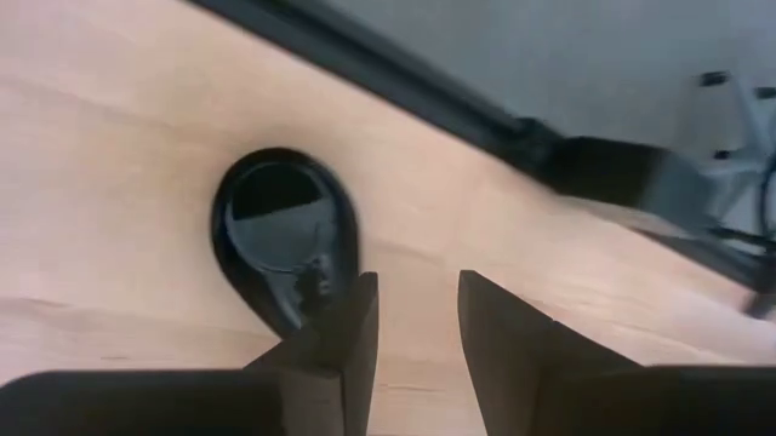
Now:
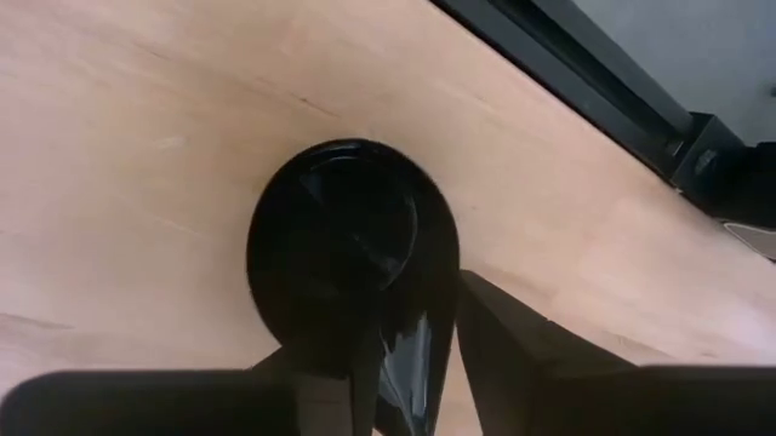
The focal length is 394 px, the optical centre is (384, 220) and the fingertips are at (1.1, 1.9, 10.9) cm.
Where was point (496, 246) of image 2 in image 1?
[385, 224]
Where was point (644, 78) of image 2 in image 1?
[479, 99]
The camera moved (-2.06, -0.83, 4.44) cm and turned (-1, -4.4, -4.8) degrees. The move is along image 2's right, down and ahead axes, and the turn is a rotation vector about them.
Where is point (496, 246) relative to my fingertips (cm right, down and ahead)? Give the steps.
Same point in image 1: (385, 224)
Lens distortion: small
Corrected for the turn = (385, 224) rotated by (1, 4.4, 4.8) degrees = (415, 218)
Disparity in x = 415 - 496 = -81 px
Pixels from centre = 415 - 384 = 31 px
Depth = (focal length × move right - pixels from centre × move ahead) / disparity = (394 × (-2.06) - 31 × 4.44) / (-81) = (-811.64 - 137.64) / (-81) = -949.28 / (-81) = 11.7 cm
Right of the camera = (x - centre x) × depth / focal length = (496 - 384) × 11.7 / 394 = 3.3 cm
Down from the camera = (y - centre y) × depth / focal length = (246 - 220) × 11.7 / 394 = 0.8 cm
Offset = (right, down, depth) - fingertips = (3.3, 0.8, 11.7) - (1.1, 1.9, 10.9) = (2.2, -1.1, 0.8) cm
Between the fingers? maybe
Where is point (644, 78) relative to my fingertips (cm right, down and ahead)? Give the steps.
Same point in image 1: (479, 99)
Lens distortion: small
Corrected for the turn = (479, 99) rotated by (1, 4.4, 4.8) degrees = (523, 98)
Disparity in x = 523 - 644 = -121 px
Pixels from centre = 523 - 384 = 139 px
Depth = (focal length × move right - pixels from centre × move ahead) / disparity = (394 × (-2.06) - 139 × 4.44) / (-121) = (-811.64 - 617.16) / (-121) = -1428.8 / (-121) = 11.8 cm
Right of the camera = (x - centre x) × depth / focal length = (644 - 384) × 11.8 / 394 = 7.8 cm
Down from the camera = (y - centre y) × depth / focal length = (78 - 220) × 11.8 / 394 = -4.3 cm
Offset = (right, down, depth) - fingertips = (7.8, -4.3, 11.8) - (1.1, 1.9, 10.9) = (6.7, -6.2, 0.9) cm
Between the fingers? no
